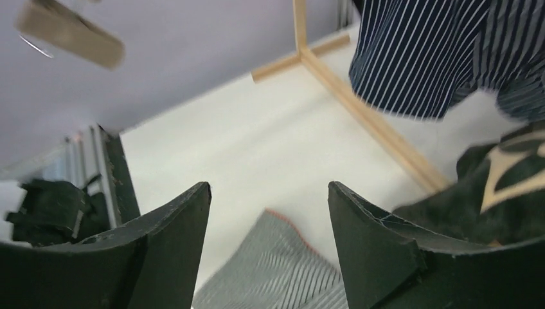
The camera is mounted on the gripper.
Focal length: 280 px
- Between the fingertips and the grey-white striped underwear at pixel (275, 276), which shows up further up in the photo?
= the fingertips
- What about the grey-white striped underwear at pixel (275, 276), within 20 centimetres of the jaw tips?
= no
